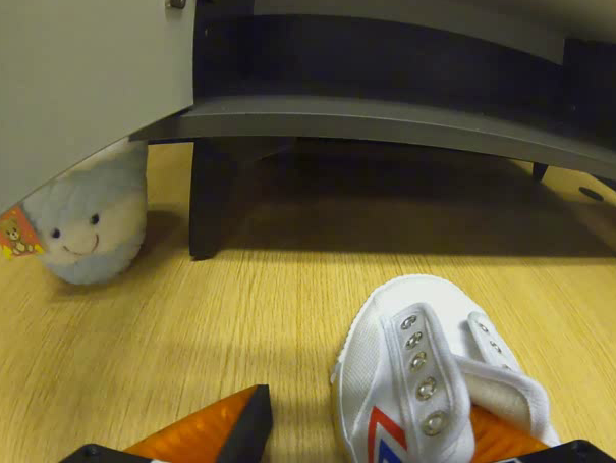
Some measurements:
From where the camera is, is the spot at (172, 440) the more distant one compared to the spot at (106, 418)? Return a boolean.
False
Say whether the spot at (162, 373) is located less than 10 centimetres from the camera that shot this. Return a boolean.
False
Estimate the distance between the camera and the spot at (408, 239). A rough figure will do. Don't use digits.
Twenty-seven centimetres.
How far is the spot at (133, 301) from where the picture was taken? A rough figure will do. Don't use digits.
Twenty centimetres.
